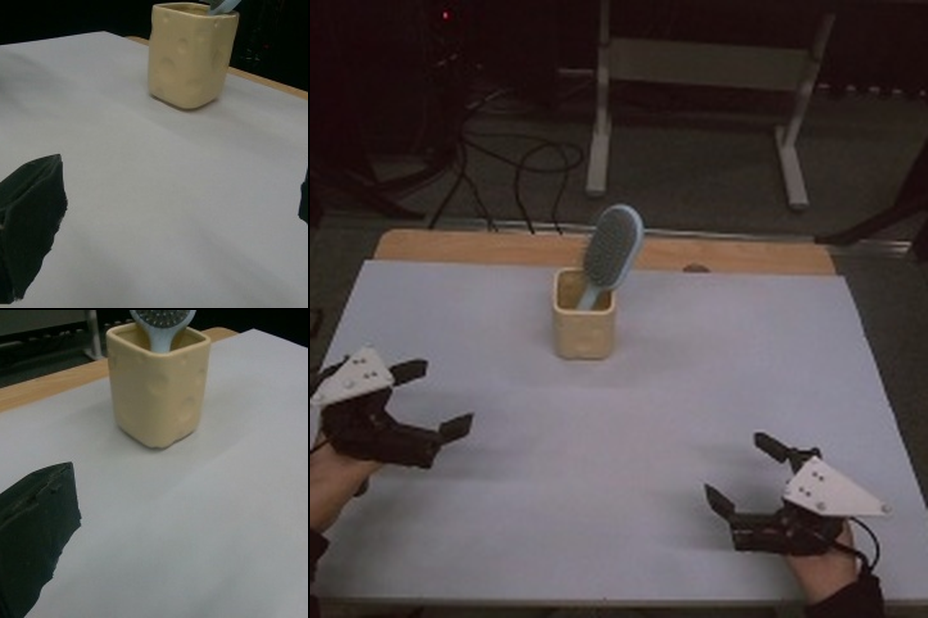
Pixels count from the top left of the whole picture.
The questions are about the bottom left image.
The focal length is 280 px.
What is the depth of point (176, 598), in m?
0.204
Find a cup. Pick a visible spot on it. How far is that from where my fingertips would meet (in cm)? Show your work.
Where the fingertips would meet: pixel (212, 482), depth ≈ 11.4 cm
Cup: pixel (158, 387), depth ≈ 25.6 cm
Forward = object depth - fingertip depth = 25.6 - 11.4 = 14.2 cm
Right of the fingertips ≈ -3.8 cm
Down from the fingertips ≈ -7.8 cm
Distance = √(forward² + right² + down²) = √(14.2² + (-3.8)² + (-7.8)²) = 16.6 cm
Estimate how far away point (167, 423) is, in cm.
29.0
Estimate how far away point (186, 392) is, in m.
0.283
